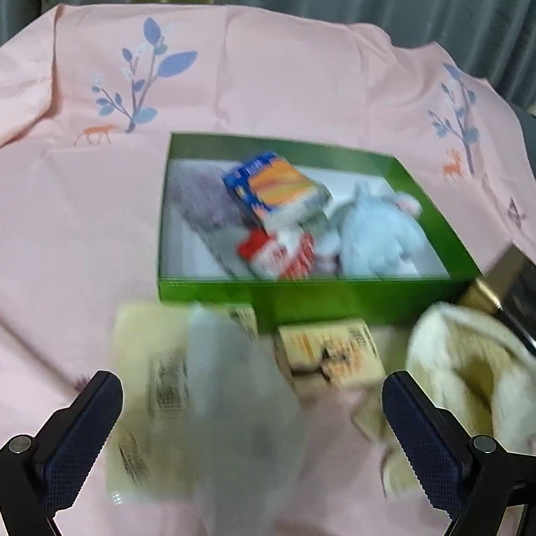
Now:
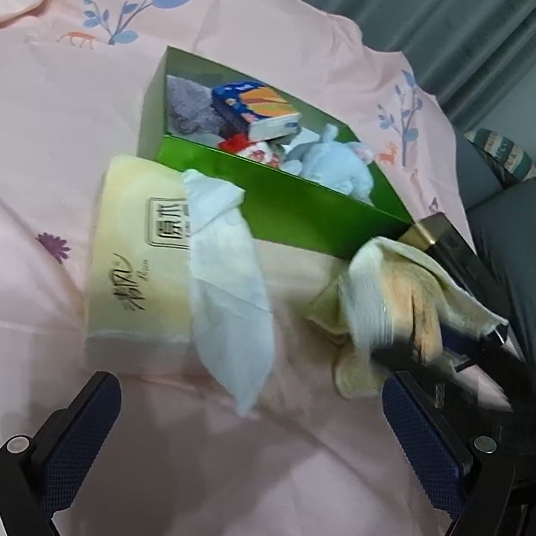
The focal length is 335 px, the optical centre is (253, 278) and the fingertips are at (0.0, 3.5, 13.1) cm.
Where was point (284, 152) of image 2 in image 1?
[324, 218]
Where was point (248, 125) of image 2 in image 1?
[261, 220]
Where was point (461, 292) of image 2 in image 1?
[531, 365]
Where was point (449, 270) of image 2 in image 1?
[519, 333]
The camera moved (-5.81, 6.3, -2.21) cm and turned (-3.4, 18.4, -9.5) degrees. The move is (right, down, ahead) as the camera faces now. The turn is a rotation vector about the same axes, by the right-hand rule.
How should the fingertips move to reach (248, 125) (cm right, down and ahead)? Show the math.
In image 1: (261, 220)
Lens distortion: large, but it has little effect on this depth
Without the rotation = (261, 220) rotated by (3.4, -18.4, 9.5) degrees = (162, 189)
Parallax in x = 162 - 248 = -86 px
Pixels from centre = 162 - 253 = -91 px
Depth = (focal length * move right - pixels from centre * move ahead) / parallax = (335 * (-5.81) - (-91) * (-2.21)) / (-86) = (-1946.35 - 201.11) / (-86) = -2147.46 / (-86) = 25.0 cm
Right of the camera ~ -0.4 cm
Down from the camera ~ -12.4 cm
Offset = (right, down, depth) - fingertips = (-0.4, -12.4, 25.0) - (0.0, 3.5, 13.1) = (-0.4, -15.9, 11.9) cm
Would the fingertips close on that exact spot? no
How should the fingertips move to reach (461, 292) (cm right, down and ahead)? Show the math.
In image 1: (531, 365)
Lens distortion: too large to triangulate
Estimated depth ~ 24.6 cm
Right of the camera ~ 17.7 cm
Down from the camera ~ 1.2 cm
Offset = (right, down, depth) - fingertips = (17.7, 1.2, 24.6) - (0.0, 3.5, 13.1) = (17.7, -2.3, 11.5) cm
Would the fingertips close on that exact spot? no
